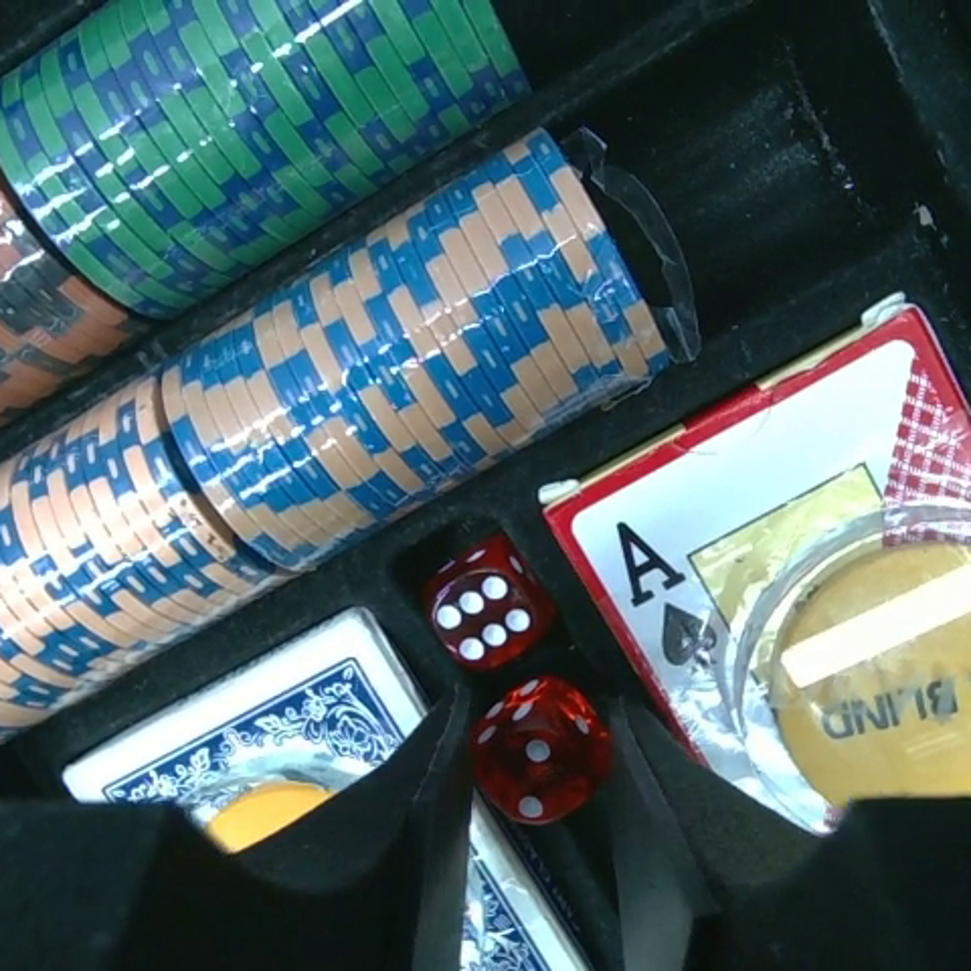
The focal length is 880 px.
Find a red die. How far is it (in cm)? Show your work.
Pixel: (537, 737)
Edges: (492, 801), (589, 704)
Span in the image = √((589 - 492)² + (801 - 704)²) = 137 px
Actual span ≈ 2.3 cm
Depth = focal length × actual span / span in the image = 880 × 2.3 / 137 = 14.8 cm
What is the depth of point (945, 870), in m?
0.033
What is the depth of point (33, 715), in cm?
14.3
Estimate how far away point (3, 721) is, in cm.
14.1
